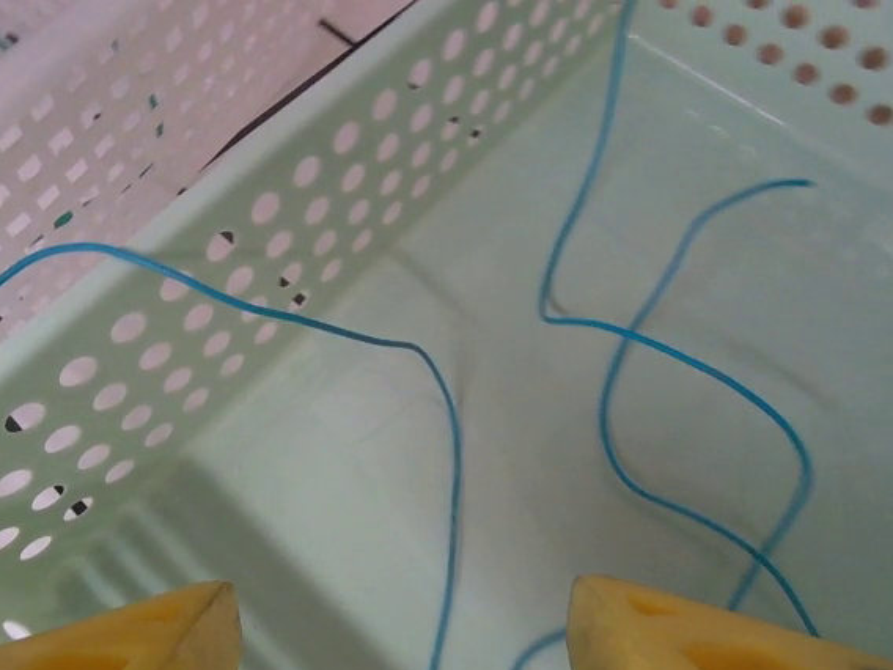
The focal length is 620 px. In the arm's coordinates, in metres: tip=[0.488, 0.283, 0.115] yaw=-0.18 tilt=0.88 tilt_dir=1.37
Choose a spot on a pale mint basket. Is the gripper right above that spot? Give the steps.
Pale mint basket: pixel (154, 441)
Going straight down, the gripper lands at: (394, 635)
Gap right in the image ≈ -0.072 m
Gap up in the image ≈ 0.054 m
Image right, in the arm's axes = (cos(yaw), sin(yaw)) = (cos(-0.18), sin(-0.18)) = (0.984, -0.179)
Image up, in the arm's axes = (-sin(yaw), cos(yaw)) = (0.179, 0.984)
Move = gap right × image right + gap up × image up = -0.072 × (0.984, -0.179) + 0.054 × (0.179, 0.984) = (-0.061, 0.066) m
New position = tip + move = (0.488, 0.283) + (-0.061, 0.066) = (0.427, 0.349) m
Length of the move = √((-0.061)² + 0.066²) = 0.090 m
Lined up (within 0.02 m)? 0.090 ≥ 0.02, so no
